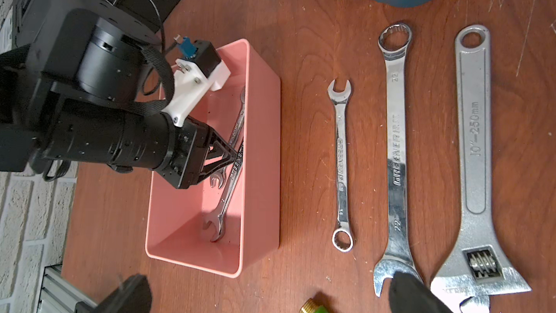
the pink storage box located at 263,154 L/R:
Left.
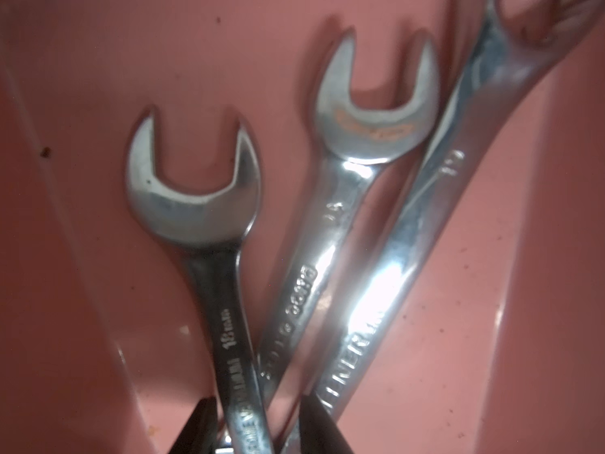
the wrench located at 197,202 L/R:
Left.
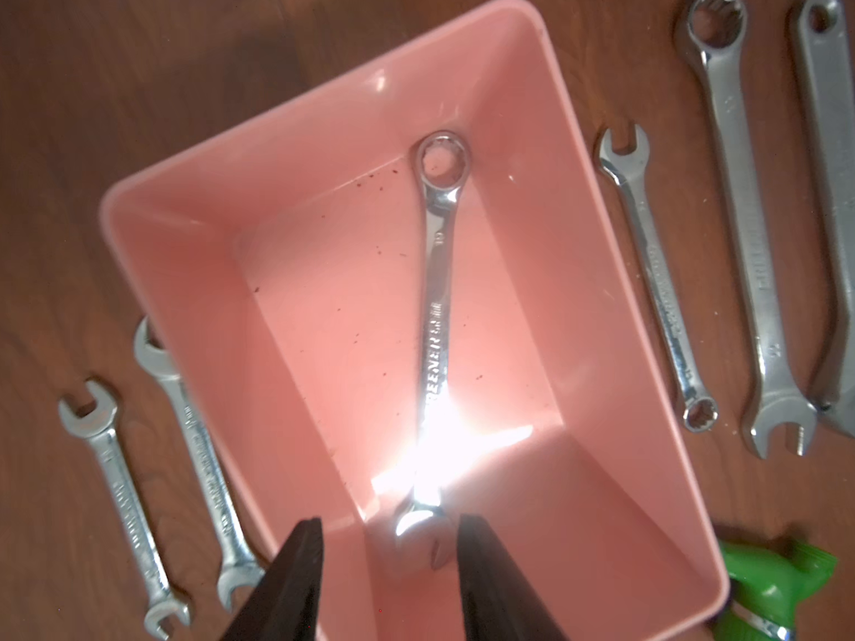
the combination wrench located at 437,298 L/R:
Right.
